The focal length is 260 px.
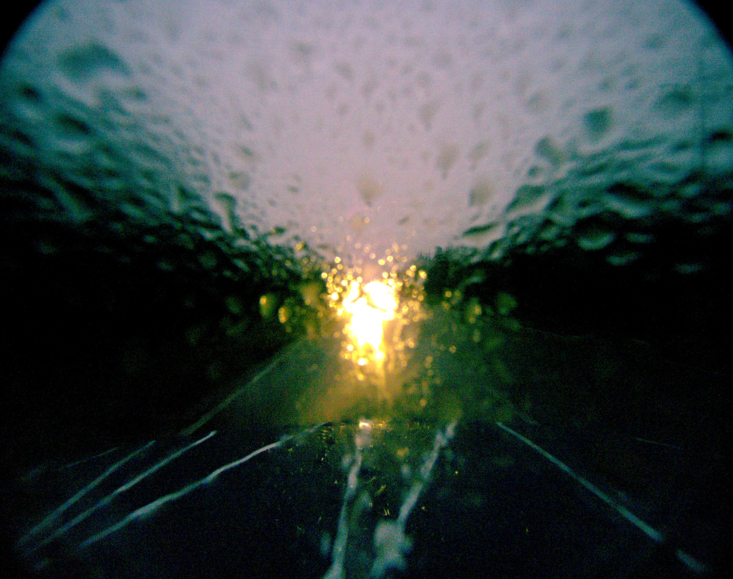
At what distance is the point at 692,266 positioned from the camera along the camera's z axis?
7880 millimetres

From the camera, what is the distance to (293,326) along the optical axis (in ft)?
42.0

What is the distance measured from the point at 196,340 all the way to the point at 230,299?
606cm

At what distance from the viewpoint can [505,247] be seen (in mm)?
22113

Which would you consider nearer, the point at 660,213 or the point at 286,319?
the point at 660,213

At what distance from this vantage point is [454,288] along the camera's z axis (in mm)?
30403

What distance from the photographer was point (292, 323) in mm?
14545

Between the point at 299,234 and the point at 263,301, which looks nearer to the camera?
the point at 263,301

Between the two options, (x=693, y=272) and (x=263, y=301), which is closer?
(x=693, y=272)

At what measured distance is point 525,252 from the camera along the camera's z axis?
18.4 metres

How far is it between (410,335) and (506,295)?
12.9 m

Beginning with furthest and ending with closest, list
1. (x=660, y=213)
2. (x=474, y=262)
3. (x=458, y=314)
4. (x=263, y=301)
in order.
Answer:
(x=474, y=262), (x=263, y=301), (x=458, y=314), (x=660, y=213)

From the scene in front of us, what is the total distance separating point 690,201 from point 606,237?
4820 millimetres

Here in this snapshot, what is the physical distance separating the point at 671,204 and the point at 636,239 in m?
1.41

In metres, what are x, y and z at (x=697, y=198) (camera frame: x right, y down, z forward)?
(10.46, -2.98, 8.16)

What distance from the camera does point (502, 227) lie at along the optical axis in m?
19.3

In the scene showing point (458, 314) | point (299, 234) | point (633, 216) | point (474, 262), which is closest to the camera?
point (633, 216)

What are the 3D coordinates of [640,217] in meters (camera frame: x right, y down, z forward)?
(10.72, -2.94, 10.13)

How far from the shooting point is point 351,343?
8156mm

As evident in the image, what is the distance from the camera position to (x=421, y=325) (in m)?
11.5

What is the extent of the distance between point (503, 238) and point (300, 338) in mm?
16154

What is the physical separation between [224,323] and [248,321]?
252 cm

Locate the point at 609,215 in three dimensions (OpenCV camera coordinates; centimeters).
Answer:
(1179, -376, 1257)
